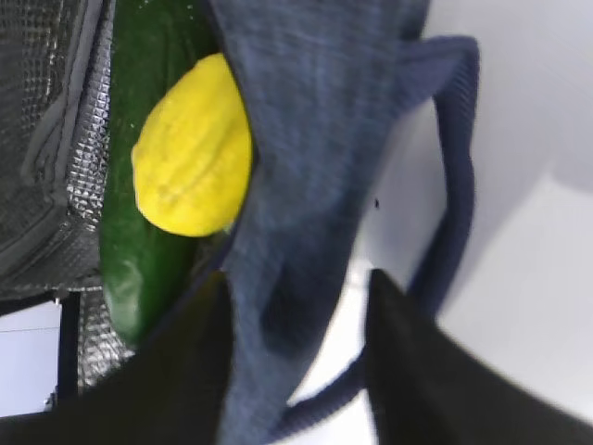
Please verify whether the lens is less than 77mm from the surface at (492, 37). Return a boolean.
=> false
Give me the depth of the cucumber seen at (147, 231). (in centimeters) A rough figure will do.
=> 16cm
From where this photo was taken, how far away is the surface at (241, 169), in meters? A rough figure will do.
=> 0.14m
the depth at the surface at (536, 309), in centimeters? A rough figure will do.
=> 16cm
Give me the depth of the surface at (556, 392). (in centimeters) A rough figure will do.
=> 15cm
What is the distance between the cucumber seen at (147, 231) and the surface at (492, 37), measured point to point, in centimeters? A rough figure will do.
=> 15cm
